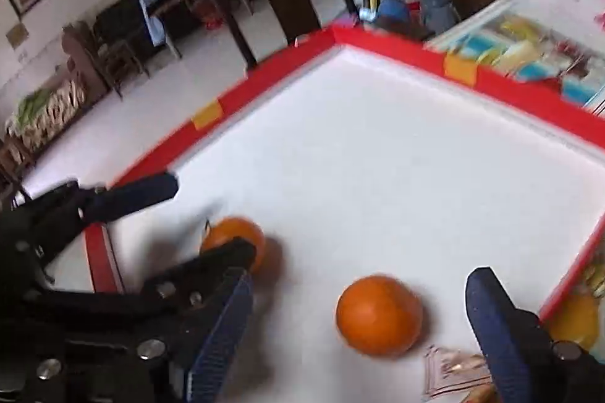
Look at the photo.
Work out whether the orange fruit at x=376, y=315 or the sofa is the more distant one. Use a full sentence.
Of the orange fruit at x=376, y=315 and the sofa, the camera is farther from the sofa.
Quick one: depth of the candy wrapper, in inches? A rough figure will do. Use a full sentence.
From where the picture was taken, the candy wrapper is about 5 inches away.
